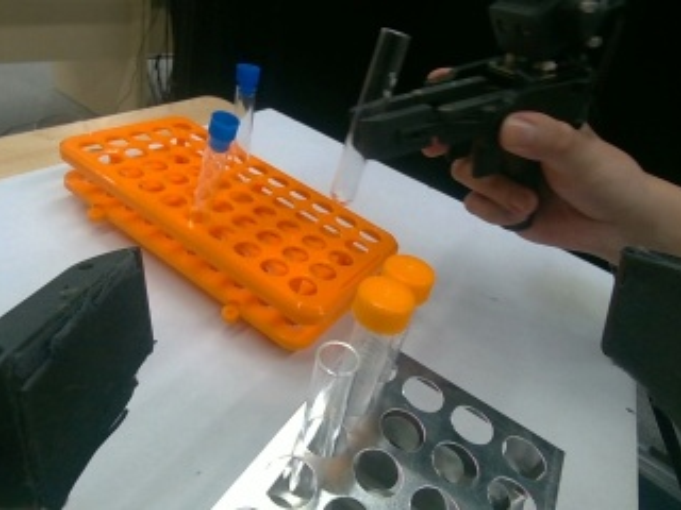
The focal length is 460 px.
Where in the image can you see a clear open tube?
[333, 392]

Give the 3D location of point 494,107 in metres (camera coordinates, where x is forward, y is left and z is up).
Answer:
(0.246, -0.081, 0.078)

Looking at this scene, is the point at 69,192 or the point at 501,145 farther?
the point at 69,192

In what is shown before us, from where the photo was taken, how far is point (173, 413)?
0.801 feet

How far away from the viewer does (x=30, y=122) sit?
5.697ft

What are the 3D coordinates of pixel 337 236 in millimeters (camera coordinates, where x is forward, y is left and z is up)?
(344, 3, 13)

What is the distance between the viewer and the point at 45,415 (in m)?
0.059

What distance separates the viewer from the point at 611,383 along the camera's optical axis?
0.357m

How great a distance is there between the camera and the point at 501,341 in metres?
0.364

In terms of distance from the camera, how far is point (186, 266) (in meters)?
0.307

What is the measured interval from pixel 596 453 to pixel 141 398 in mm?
281

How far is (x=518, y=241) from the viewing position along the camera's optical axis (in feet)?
1.658

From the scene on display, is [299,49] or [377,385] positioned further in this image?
[299,49]

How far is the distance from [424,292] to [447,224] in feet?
1.098

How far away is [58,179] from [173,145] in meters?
0.103

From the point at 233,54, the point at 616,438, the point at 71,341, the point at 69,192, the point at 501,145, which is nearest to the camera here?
the point at 71,341

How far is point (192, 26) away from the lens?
131.9 cm

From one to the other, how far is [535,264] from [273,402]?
1.065ft
